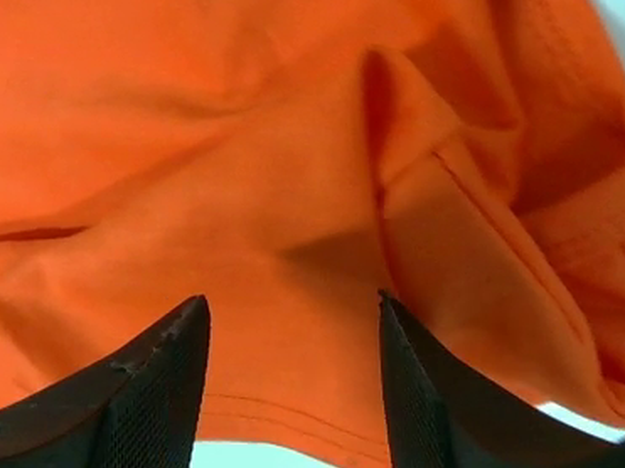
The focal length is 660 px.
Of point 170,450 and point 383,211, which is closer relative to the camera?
point 170,450

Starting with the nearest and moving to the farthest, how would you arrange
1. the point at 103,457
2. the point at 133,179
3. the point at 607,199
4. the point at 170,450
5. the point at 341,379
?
the point at 103,457
the point at 170,450
the point at 607,199
the point at 341,379
the point at 133,179

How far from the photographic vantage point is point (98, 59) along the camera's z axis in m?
0.22

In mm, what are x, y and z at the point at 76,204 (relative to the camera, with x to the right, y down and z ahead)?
(-85, -11, 239)

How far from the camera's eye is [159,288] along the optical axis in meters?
0.20

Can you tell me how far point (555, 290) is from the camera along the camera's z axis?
0.480 feet

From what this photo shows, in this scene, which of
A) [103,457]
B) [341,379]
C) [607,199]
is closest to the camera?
[103,457]

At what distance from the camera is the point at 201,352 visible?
0.460ft

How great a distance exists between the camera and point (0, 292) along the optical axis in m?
0.23

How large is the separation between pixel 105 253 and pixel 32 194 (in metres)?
0.06

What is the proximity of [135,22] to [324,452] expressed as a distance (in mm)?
146

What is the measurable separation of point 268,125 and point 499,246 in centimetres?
6.4

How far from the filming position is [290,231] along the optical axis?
17.1 cm

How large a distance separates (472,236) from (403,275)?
0.02 metres

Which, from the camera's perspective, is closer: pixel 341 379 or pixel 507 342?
pixel 507 342

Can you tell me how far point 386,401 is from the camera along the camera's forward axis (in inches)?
5.20

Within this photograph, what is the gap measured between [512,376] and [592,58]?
0.08m

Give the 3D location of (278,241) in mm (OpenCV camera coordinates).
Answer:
(-9, 2, 175)

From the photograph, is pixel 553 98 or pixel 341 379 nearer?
pixel 553 98

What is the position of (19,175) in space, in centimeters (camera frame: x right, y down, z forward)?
(-11.0, -2.2, 24.8)

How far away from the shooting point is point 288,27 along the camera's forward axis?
180mm

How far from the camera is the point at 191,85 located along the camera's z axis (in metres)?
0.20
